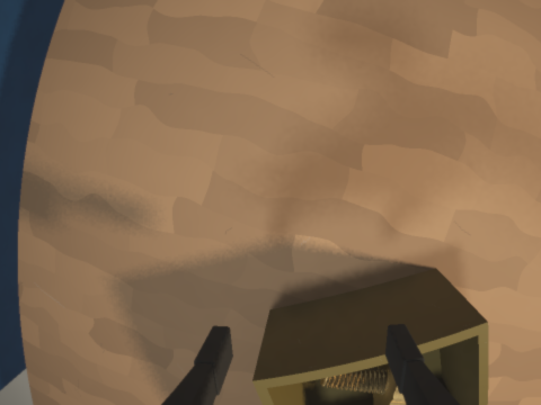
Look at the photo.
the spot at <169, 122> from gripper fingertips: 7 inches
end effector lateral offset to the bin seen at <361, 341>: 1 inch to the right
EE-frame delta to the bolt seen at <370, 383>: 2 inches to the right / 3 inches down / 3 inches forward
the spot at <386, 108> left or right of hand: Right
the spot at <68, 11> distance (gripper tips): 11 inches
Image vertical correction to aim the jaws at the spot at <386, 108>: Up
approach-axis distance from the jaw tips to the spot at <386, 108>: 4 inches
